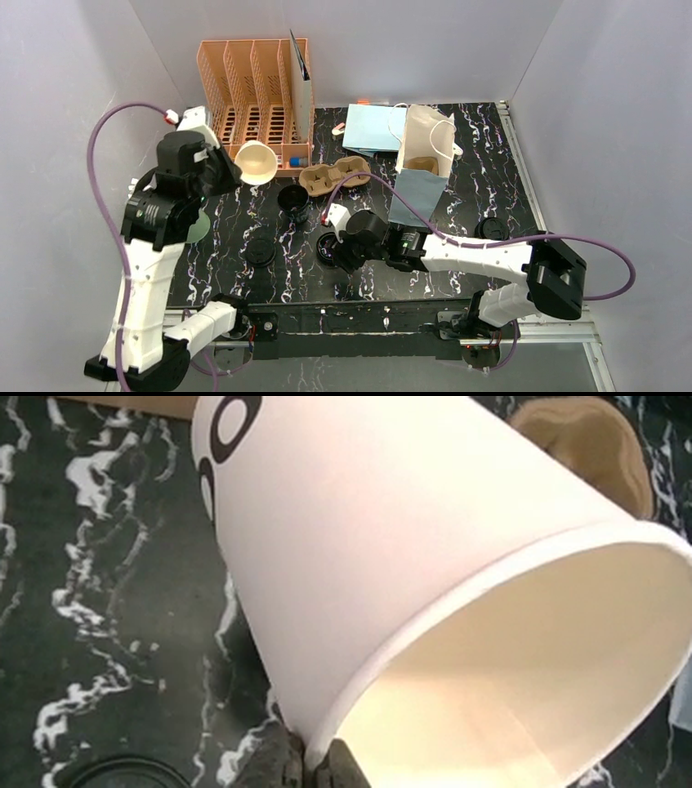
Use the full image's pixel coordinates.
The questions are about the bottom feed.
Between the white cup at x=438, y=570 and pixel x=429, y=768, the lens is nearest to the white cup at x=438, y=570.
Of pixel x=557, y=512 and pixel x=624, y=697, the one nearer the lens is pixel x=557, y=512.
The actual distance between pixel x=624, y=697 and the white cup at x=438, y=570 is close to 8 centimetres.
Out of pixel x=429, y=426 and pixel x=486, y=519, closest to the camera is pixel x=486, y=519.
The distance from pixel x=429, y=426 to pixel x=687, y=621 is 6 centimetres.
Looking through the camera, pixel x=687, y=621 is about 16 centimetres away.
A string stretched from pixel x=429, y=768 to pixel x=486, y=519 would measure 8 centimetres.
